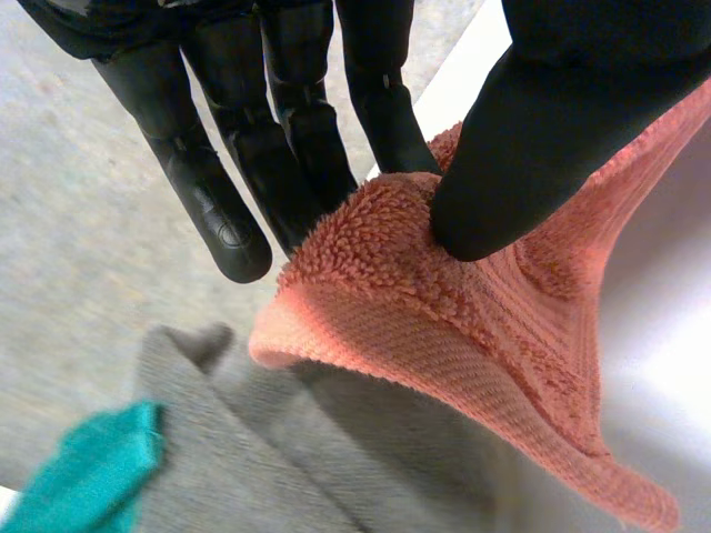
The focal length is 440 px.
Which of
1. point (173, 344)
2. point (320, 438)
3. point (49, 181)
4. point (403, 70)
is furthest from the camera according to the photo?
point (403, 70)

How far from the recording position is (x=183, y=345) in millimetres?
288

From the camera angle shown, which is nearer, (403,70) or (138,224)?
(138,224)

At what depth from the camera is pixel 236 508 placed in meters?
0.183

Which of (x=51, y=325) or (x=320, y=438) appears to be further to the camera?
(x=51, y=325)

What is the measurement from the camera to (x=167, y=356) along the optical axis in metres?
0.257

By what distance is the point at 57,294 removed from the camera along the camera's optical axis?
0.584m

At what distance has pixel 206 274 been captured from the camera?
2.167 ft

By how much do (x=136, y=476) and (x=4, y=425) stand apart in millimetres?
532

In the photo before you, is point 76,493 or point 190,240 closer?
point 76,493

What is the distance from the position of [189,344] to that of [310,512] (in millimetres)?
164

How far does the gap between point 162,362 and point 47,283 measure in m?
0.447

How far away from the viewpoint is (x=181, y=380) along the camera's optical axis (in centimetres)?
23.4

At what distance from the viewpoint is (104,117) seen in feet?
1.944

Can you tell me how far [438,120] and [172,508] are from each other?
0.577m

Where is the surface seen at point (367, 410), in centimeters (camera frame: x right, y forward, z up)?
(0.5, 21.7, -7.0)

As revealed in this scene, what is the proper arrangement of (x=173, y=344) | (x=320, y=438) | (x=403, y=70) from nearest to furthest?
1. (x=320, y=438)
2. (x=173, y=344)
3. (x=403, y=70)

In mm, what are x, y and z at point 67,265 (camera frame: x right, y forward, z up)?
(-393, 587, 6)

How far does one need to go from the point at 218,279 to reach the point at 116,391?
214 mm

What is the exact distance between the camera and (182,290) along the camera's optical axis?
2.129ft

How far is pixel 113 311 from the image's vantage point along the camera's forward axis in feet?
2.012

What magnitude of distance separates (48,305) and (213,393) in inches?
19.40

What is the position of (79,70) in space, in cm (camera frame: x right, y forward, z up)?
(-37.0, 57.7, 26.7)
